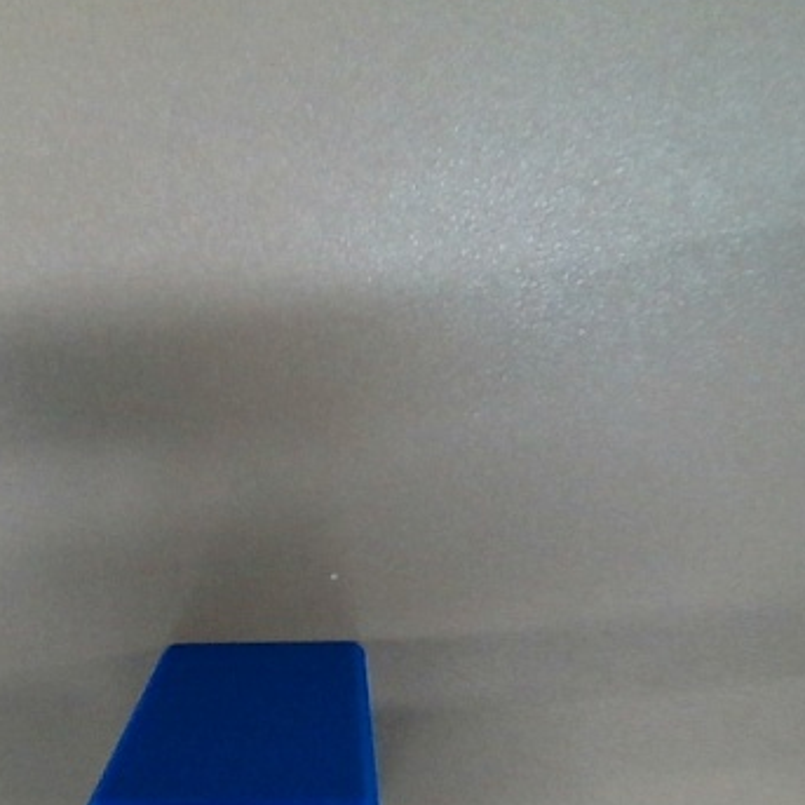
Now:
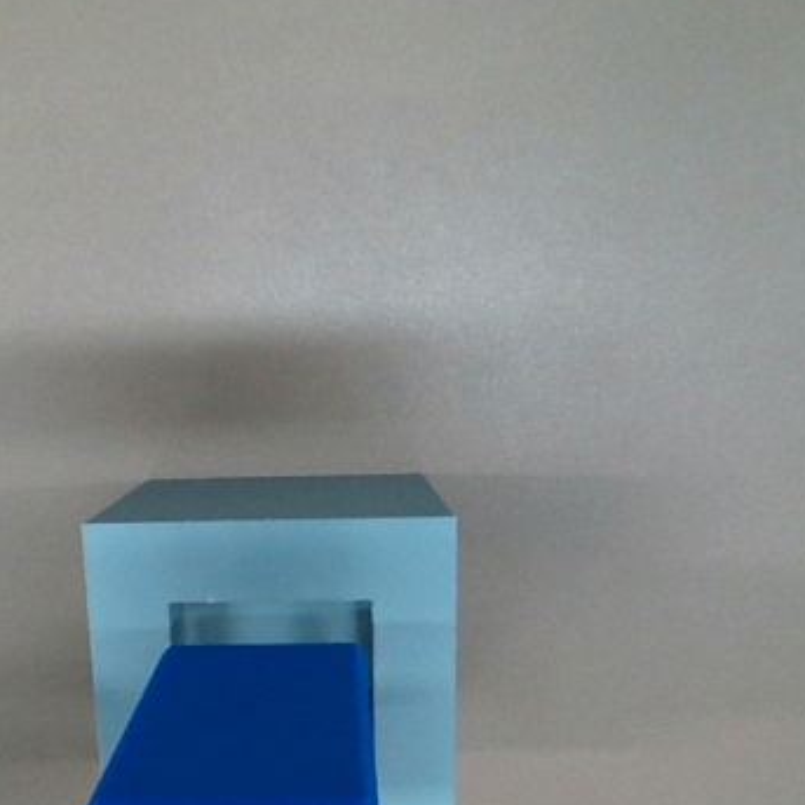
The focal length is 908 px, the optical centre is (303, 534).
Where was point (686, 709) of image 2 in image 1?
out of view
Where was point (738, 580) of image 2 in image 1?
out of view
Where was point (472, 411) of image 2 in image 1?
out of view
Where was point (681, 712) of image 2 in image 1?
out of view
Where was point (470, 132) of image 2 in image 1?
out of view
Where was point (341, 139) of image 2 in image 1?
out of view
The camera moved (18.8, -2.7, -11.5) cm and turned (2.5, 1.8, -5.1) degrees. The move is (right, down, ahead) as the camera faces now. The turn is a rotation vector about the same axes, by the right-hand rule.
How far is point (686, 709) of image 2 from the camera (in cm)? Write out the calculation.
Match in image 1: out of view, so can't triangulate
Estimated depth: about 30.7 cm
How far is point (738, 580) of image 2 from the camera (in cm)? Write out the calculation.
Match in image 1: out of view, so can't triangulate
Estimated depth: about 29.9 cm
